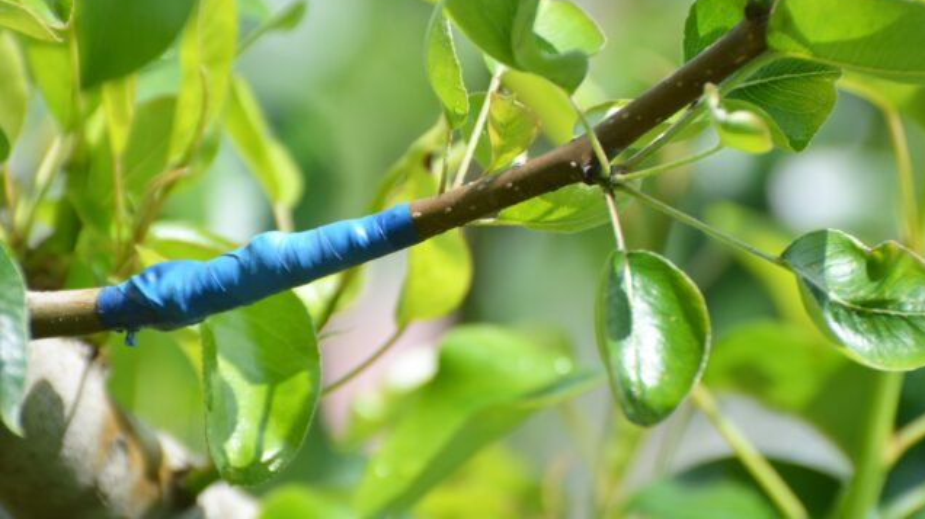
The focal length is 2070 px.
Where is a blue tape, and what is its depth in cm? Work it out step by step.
Pixel: (249, 271)
Edge pixels: (98, 314), (412, 224)
Span in the image = √((412 - 98)² + (314 - 224)²) = 327 px
Actual span ≈ 7.7 cm
Distance from the camera = focal length × actual span / span in the image = 2070 × 7.7 / 327 = 48.7 cm
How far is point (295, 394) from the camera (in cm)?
52.7
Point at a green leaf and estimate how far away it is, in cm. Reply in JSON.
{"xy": [873, 32], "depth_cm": 44.4}
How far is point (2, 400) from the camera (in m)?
0.439
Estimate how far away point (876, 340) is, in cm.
46.9
